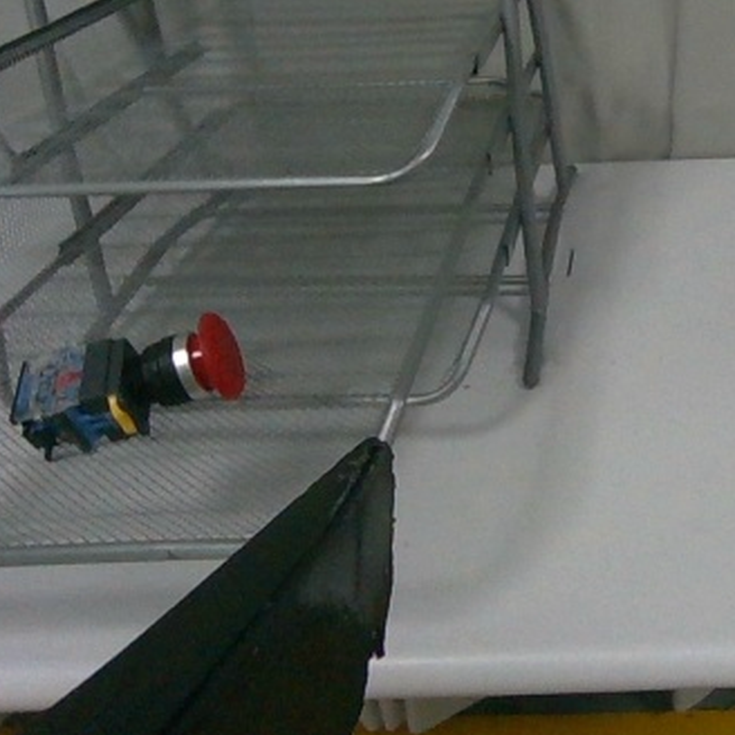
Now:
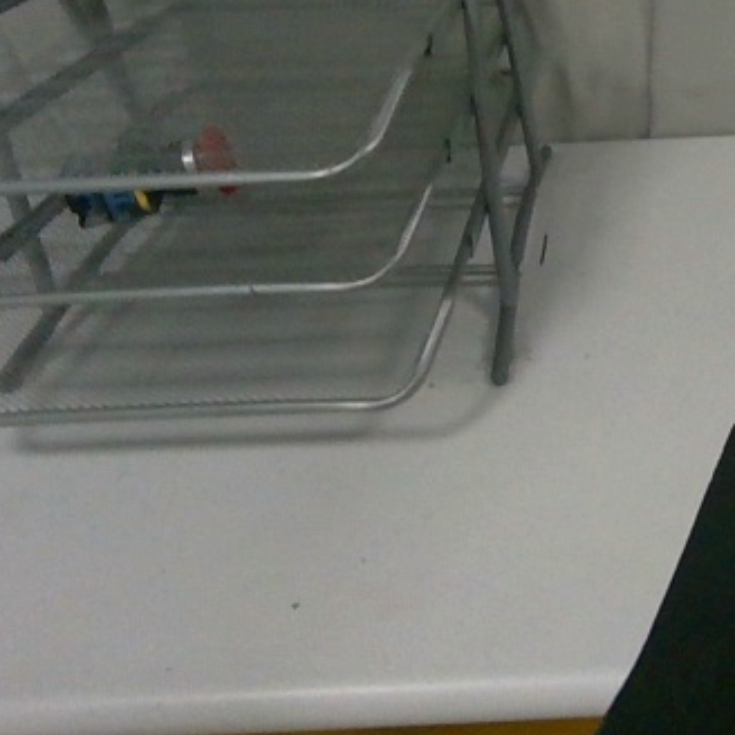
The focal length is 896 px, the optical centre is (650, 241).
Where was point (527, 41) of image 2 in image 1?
[557, 65]
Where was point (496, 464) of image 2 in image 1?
[529, 459]
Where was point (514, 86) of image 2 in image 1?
[544, 108]
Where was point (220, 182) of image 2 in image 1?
[279, 186]
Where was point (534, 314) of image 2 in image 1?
[563, 322]
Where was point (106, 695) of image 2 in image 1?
hidden
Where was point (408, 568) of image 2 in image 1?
[448, 552]
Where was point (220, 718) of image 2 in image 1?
hidden
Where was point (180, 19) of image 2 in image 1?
[230, 39]
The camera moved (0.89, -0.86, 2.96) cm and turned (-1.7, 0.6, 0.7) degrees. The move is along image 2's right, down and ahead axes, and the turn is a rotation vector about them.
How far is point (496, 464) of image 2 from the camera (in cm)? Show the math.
In image 1: (529, 459)
Lens distortion: small
Corrected for the turn = (529, 459) rotated by (1.7, -0.6, -0.7) degrees = (523, 433)
Disparity in y = 433 - 464 = -31 px
Pixels from centre = 433 - 241 = 192 px
Depth = (focal length * move down - pixels from centre * move ahead) / disparity = (896 * (-0.86) - 192 * 2.96) / (-31) = (-770.56 - 568.32) / (-31) = -1338.88 / (-31) = 43.2 cm
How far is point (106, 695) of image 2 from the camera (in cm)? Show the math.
In image 1: hidden, so can't triangulate
Depth by eye: about 34.4 cm
